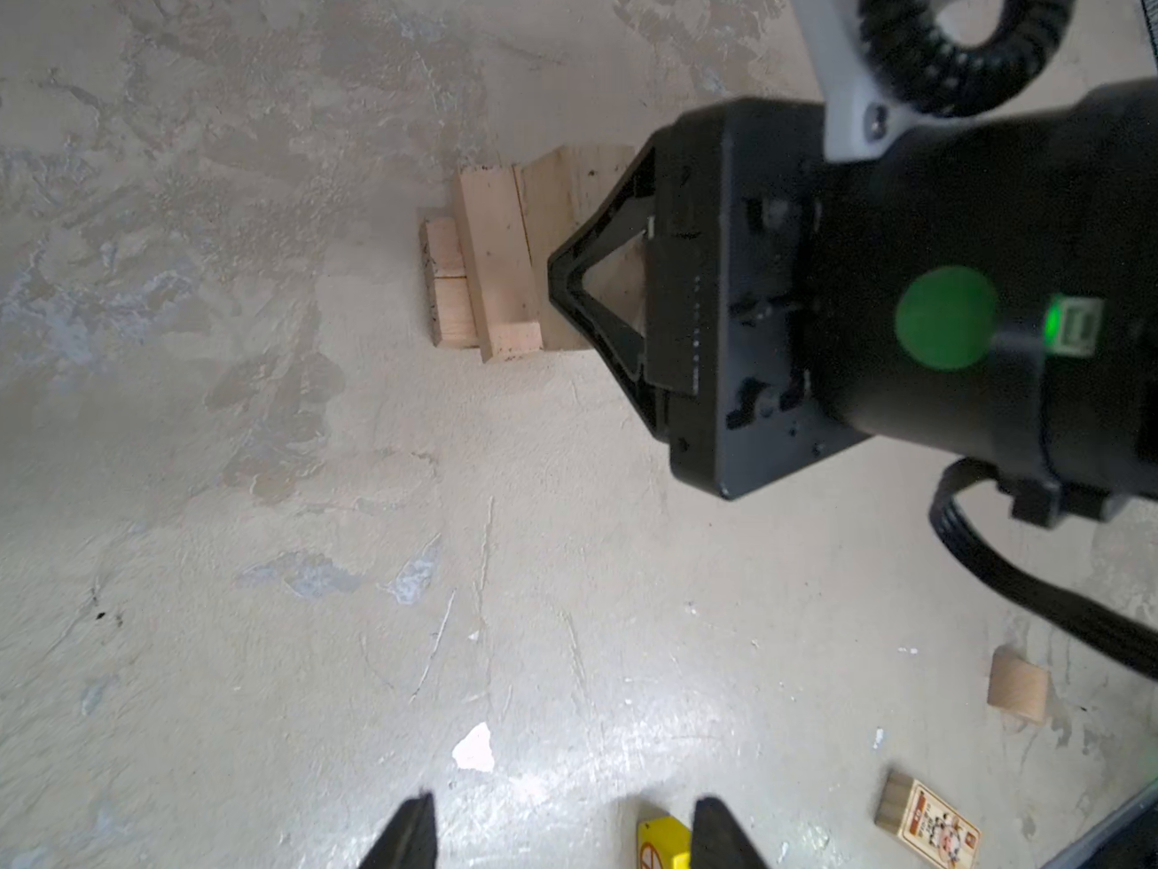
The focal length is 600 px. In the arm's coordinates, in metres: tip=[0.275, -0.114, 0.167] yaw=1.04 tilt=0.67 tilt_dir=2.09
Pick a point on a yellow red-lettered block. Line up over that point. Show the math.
Yellow red-lettered block: at (661, 841)
Going straight down, the gripper lands at: (412, 609)
Offset right in the image: about 0.102 m
Offset up in the image: about -0.092 m
Image right, in the arm's axes = (cos(yaw), sin(yaw)) = (cos(1.04), sin(1.04)) = (0.506, 0.862)
Image up, in the arm's axes = (-sin(yaw), cos(yaw)) = (-0.862, 0.506)
Move = offset right * image right + offset up * image up = 0.102 * (0.506, 0.862) + (-0.092) * (-0.862, 0.506) = (0.131, 0.041) m
New position = tip + move = (0.275, -0.114) + (0.131, 0.041) = (0.406, -0.073) m
Length of the move = sqrt(0.131^2 + 0.041^2) = 0.137 m
Lined up to begin with (within 0.02 m)? 0.137 >= 0.02, so no
